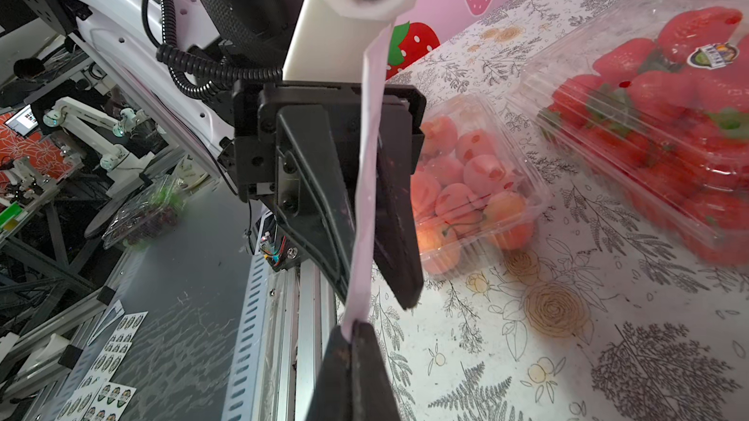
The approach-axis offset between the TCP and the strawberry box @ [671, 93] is 15.8 cm.
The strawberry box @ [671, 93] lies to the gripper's right.
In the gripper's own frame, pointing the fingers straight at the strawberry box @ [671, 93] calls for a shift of 22.2 cm to the right and 3.0 cm up.
